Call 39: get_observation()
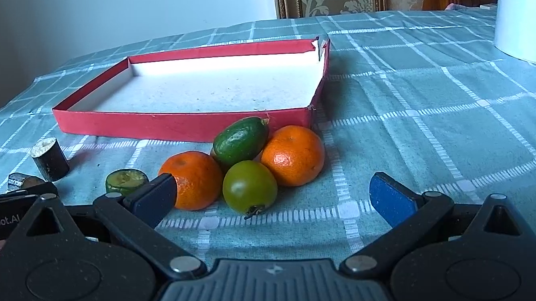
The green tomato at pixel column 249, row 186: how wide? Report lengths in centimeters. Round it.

4

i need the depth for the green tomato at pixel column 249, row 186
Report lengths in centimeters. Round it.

18

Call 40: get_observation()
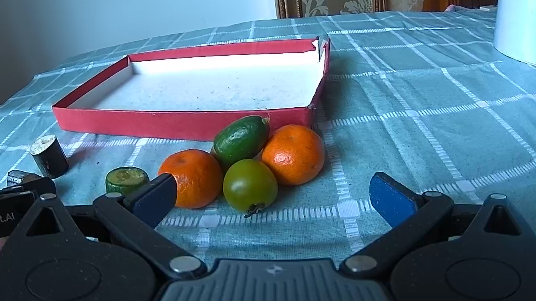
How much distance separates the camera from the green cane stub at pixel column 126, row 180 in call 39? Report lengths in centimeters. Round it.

19

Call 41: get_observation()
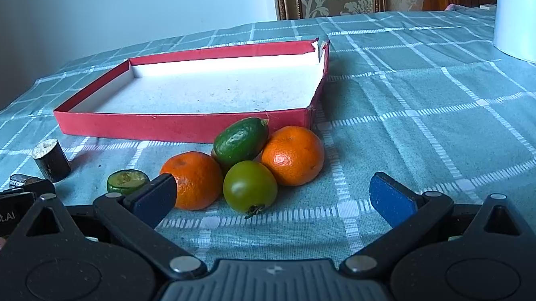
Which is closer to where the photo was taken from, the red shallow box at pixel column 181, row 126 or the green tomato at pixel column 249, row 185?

green tomato

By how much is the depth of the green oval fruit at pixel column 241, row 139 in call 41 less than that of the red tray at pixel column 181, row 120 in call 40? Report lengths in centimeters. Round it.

6

